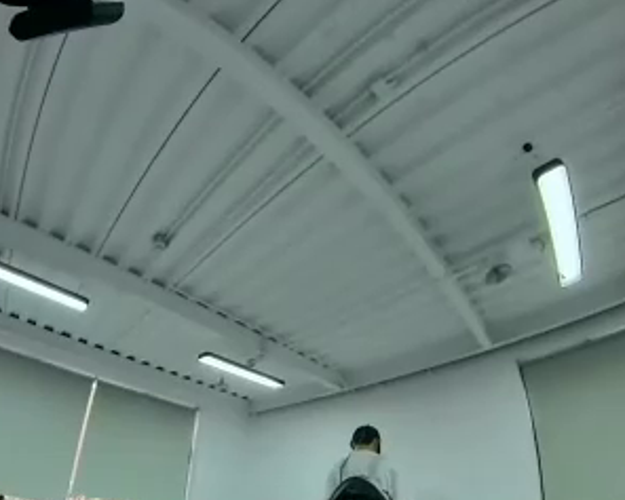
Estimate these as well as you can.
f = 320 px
1. Say the depth of the spot at (239, 323). Answer in meters.
3.01m
2. Can you tell how far the spot at (286, 81) is from the camera? Answer in meters.
1.51m
3. The spot at (136, 450) is how far from the camera? Answer in meters.
3.10m
